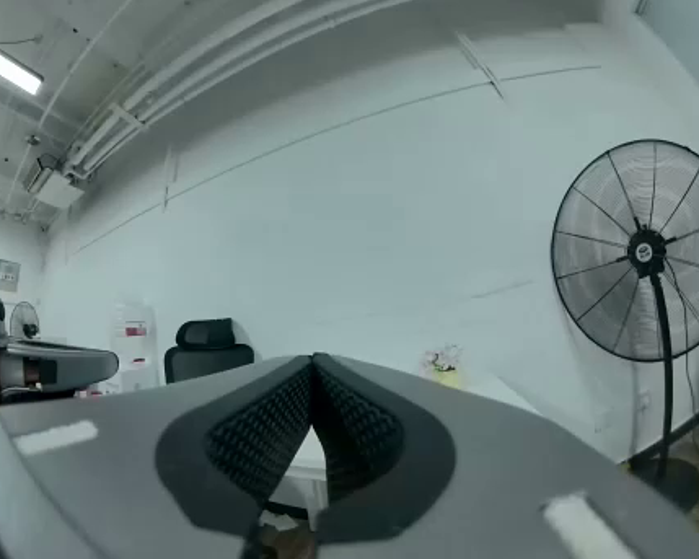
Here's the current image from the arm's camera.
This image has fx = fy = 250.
Question: Can you tell if the point at [123, 259] is more than 400 centimetres away from the camera?
Answer: No.

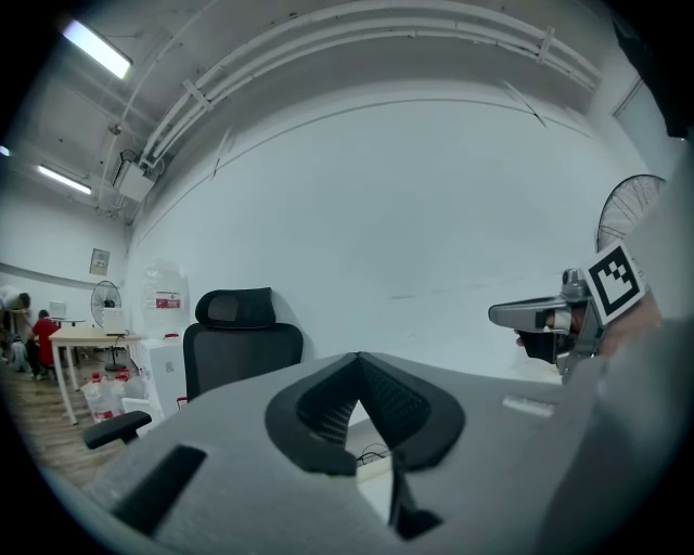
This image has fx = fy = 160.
Question: Can you tell if the point at [350, 287] is more than 40 centimetres away from the camera?
Answer: Yes.

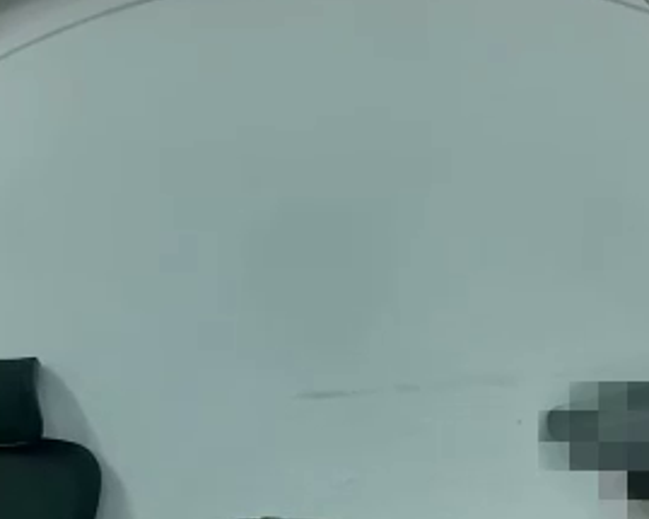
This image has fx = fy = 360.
Question: Can you tell if the point at [493, 515] is more than 70 centimetres away from the camera?
Answer: No.

